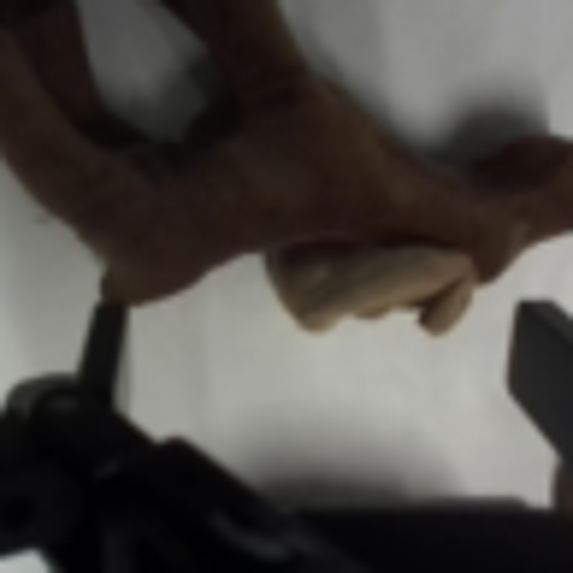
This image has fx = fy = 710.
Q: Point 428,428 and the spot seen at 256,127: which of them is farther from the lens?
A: point 428,428
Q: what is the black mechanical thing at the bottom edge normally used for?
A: gripping and picking things up
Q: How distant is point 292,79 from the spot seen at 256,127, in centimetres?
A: 1.8
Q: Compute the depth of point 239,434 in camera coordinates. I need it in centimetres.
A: 32.4
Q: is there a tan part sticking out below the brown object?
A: yes, a lumpy tan part sticks out below it.
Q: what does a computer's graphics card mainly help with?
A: drawing images on the screen
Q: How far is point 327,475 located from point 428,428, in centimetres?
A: 5.1
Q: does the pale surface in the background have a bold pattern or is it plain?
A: it looks plain, with just some soft shadows on it.
